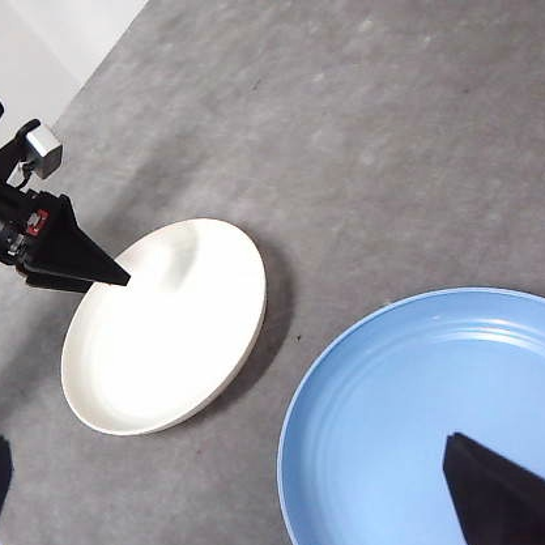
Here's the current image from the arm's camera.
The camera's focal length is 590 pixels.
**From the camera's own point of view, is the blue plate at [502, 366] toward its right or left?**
Right

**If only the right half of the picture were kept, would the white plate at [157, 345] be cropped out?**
Yes

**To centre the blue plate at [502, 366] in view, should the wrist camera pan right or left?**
Right

